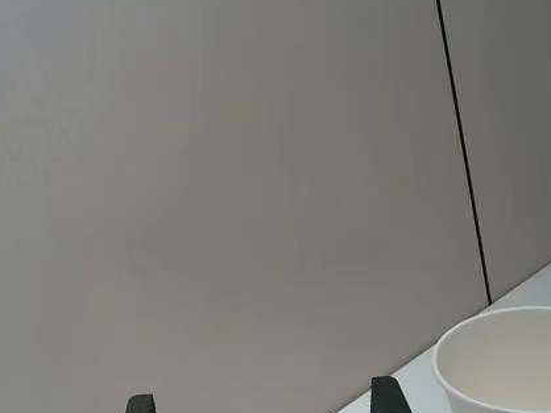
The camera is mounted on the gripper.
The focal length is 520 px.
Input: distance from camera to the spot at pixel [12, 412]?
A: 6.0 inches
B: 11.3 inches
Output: B
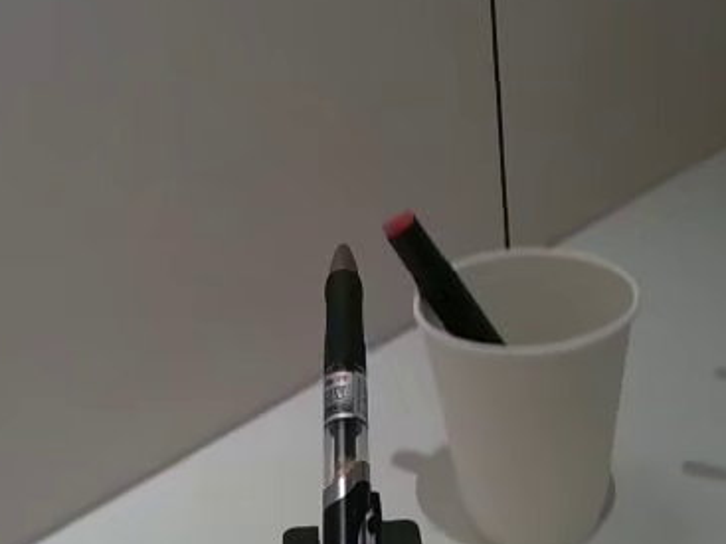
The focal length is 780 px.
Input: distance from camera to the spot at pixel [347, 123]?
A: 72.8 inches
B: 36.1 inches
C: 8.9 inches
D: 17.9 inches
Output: D
